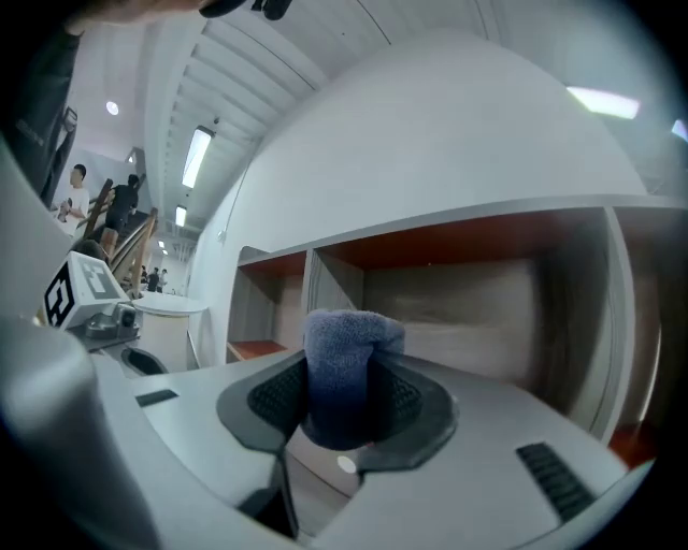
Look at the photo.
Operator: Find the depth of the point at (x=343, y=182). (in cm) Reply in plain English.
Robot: Measured from the camera, the point at (x=343, y=182) is 42 centimetres away.
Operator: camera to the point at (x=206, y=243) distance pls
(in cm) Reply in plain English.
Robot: The z-distance from the camera to the point at (x=206, y=243) is 194 centimetres.
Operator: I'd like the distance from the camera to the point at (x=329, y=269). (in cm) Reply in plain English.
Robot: The point at (x=329, y=269) appears at a camera distance of 23 centimetres.
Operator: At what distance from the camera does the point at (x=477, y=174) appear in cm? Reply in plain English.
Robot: Along the camera's viewing axis, the point at (x=477, y=174) is 21 centimetres out.
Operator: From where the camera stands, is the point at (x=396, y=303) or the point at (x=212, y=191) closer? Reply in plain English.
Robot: In this photo, of the point at (x=396, y=303) and the point at (x=212, y=191), the one closer to the camera is the point at (x=396, y=303).
